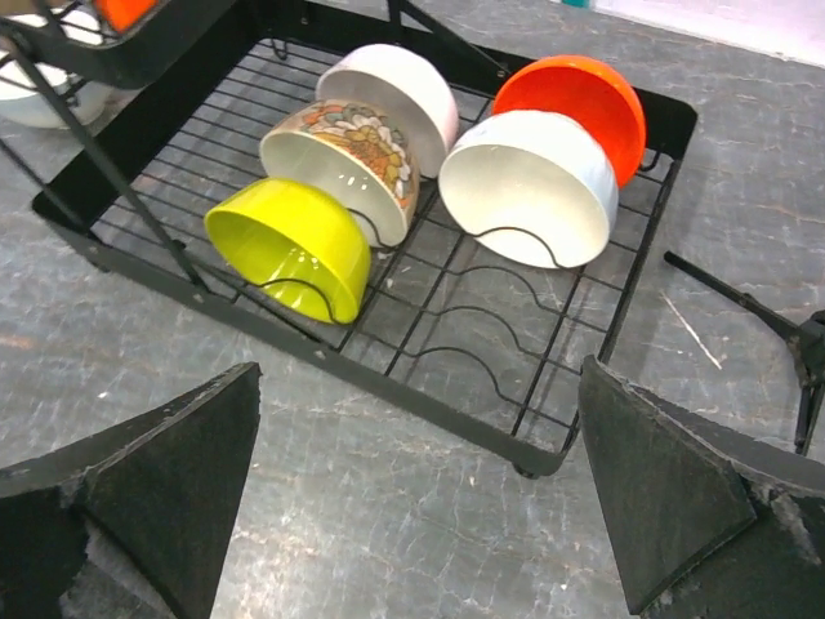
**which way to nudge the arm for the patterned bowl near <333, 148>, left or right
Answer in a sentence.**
Measured against the claw, the patterned bowl near <333, 148> lies left.

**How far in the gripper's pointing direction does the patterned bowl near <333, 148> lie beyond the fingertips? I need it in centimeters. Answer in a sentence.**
Projected onto the approach axis, the distance from the fingertips to the patterned bowl near <333, 148> comes to 22.9 cm.

